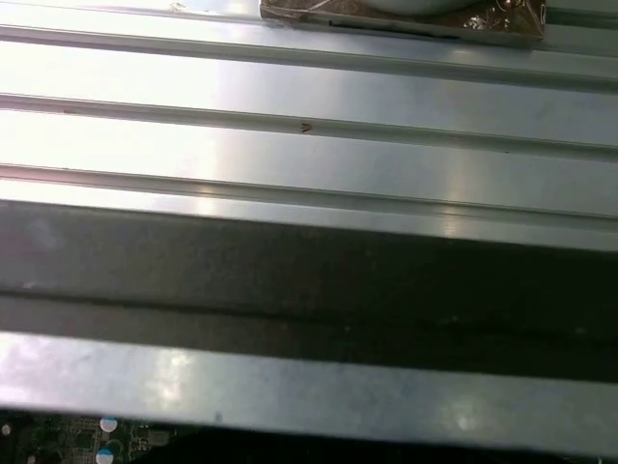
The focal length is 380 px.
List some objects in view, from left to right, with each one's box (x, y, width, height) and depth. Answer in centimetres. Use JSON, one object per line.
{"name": "green circuit board", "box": [12, 415, 181, 49], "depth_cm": 17.6}
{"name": "brown wrapped box", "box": [261, 0, 286, 46], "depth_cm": 20.7}

